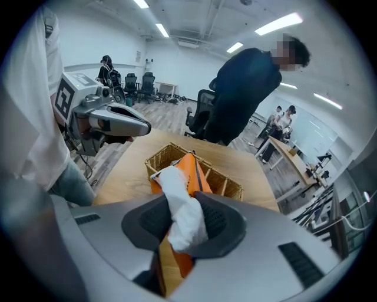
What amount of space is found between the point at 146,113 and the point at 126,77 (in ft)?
6.981

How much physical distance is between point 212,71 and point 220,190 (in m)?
5.537

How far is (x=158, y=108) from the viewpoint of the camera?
2.845 m

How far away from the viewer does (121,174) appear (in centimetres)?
27.7

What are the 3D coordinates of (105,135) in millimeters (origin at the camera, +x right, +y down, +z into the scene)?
(-168, -26, 145)

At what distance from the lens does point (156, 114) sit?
2.463 meters

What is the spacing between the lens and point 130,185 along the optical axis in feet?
0.855

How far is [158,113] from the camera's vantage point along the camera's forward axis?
8.292 ft

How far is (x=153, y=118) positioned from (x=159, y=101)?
1.833 m

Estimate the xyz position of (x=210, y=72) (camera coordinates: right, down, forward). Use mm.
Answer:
(1225, -3976, 3734)

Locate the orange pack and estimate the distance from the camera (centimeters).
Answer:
(190, 170), 11.3 centimeters

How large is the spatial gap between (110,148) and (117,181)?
4.630ft

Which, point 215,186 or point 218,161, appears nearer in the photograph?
point 215,186

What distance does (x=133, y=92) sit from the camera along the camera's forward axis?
293.2 cm

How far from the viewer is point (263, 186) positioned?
381 millimetres

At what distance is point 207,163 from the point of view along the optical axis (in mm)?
299

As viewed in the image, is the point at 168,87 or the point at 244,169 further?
the point at 168,87

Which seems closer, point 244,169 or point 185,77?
point 244,169
